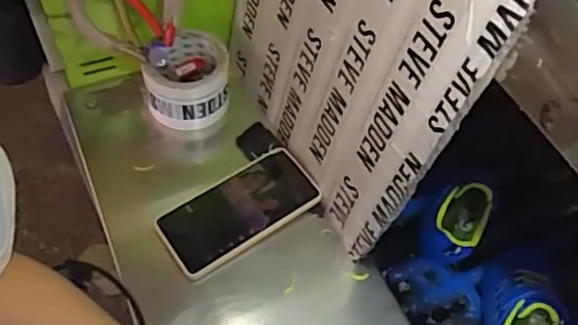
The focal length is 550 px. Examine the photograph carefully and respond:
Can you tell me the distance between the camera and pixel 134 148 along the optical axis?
0.786 m

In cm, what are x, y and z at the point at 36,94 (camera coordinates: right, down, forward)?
(-71.4, -19.2, 156.5)

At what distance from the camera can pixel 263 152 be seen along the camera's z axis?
63.4 cm

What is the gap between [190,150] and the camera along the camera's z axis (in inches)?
27.40

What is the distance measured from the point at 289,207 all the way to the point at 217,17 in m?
0.250

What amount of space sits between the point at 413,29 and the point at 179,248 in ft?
1.019

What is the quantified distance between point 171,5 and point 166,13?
0.033ft

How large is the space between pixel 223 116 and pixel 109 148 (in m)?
0.208

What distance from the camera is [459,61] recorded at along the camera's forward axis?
1.262ft

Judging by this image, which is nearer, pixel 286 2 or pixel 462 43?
pixel 462 43

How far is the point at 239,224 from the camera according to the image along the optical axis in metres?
0.577

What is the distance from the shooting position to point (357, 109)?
1.673 feet

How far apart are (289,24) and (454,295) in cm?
34.1

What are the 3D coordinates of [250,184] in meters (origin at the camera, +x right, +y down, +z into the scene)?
(-0.042, 0.024, 0.605)

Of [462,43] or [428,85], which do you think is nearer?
[462,43]

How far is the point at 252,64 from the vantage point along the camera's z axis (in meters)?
0.680

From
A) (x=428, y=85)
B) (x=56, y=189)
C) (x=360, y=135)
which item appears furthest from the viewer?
(x=56, y=189)

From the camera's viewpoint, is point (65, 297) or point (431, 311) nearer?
point (65, 297)

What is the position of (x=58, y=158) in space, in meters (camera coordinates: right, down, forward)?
(-0.645, -0.011, 1.553)

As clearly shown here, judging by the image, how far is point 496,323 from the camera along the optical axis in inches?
21.67

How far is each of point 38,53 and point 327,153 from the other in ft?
1.324

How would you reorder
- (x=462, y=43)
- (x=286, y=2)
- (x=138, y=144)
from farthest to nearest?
(x=138, y=144), (x=286, y=2), (x=462, y=43)

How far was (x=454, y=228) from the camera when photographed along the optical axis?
1.898 feet
